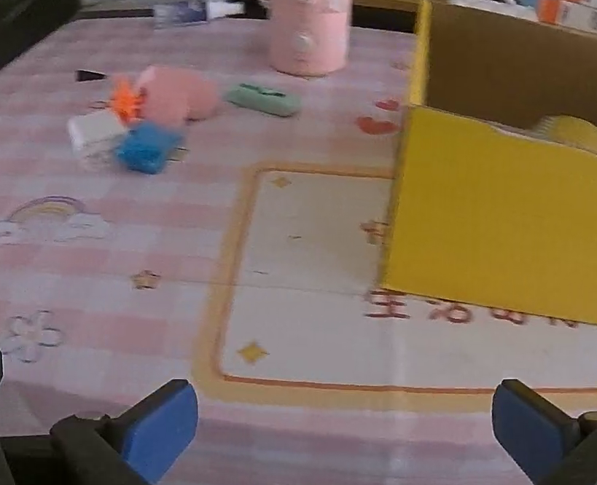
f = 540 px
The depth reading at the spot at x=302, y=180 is 40.4 centimeters.
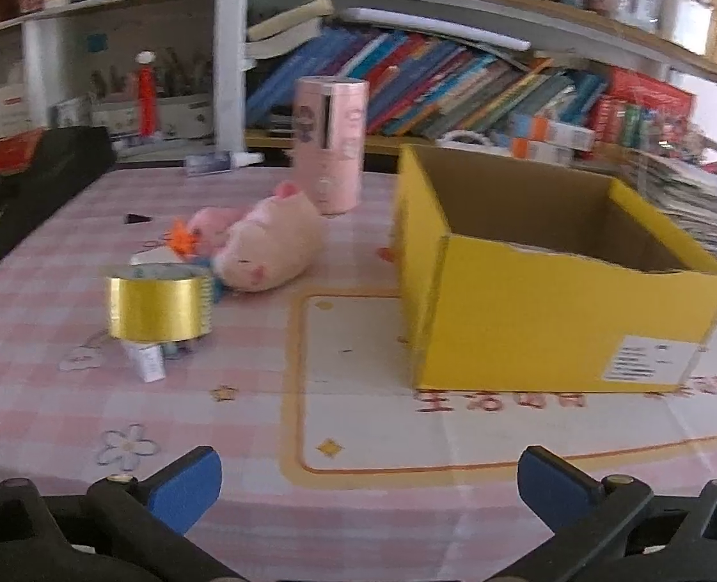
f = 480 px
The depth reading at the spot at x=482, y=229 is 49.4 centimeters.
